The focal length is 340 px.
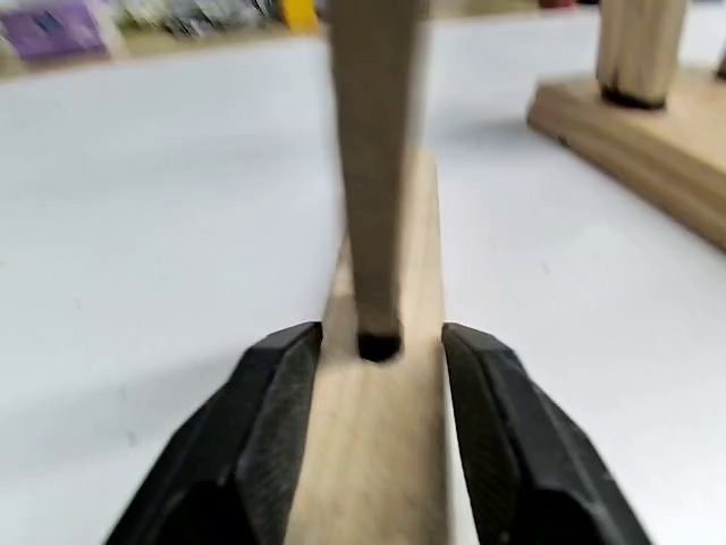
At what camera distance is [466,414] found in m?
0.078

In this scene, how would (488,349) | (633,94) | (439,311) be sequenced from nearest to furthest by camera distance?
(488,349) < (439,311) < (633,94)

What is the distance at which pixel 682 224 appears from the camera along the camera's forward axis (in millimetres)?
173

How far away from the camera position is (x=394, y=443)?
8.1 centimetres

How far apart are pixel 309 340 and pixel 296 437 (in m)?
0.023

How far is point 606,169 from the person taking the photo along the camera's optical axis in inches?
8.11

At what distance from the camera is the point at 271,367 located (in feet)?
0.232

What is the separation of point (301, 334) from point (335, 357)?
14 mm

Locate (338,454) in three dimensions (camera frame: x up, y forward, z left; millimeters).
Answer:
(-37, 80, 8)

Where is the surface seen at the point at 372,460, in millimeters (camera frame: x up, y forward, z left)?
(-38, 79, 0)

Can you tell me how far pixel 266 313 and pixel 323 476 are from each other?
73 millimetres

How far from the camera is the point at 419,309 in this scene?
0.106m

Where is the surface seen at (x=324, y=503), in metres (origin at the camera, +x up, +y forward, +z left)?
(-0.045, 0.075, 0.010)

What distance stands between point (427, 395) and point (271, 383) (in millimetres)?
41

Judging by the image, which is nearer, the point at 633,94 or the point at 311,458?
the point at 311,458

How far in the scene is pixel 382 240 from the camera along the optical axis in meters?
0.064

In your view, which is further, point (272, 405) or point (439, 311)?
point (439, 311)

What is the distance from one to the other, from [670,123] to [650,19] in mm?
58

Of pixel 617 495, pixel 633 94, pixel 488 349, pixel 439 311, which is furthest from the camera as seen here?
pixel 633 94

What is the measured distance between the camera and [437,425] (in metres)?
0.085

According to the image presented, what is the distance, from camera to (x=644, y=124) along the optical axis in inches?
7.59

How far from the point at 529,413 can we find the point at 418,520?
34mm

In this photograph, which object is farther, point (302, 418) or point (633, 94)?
point (633, 94)
